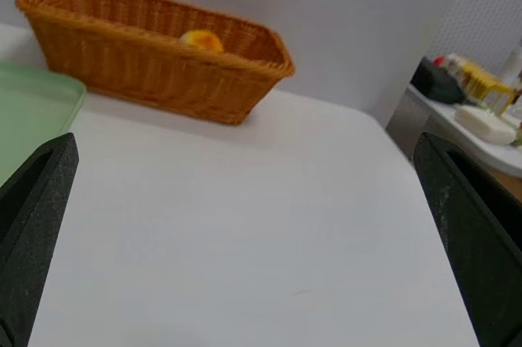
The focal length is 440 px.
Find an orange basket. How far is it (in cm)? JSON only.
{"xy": [110, 29], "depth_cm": 41.8}
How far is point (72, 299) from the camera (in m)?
0.253
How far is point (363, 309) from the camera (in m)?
0.304
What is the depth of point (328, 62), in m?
0.651
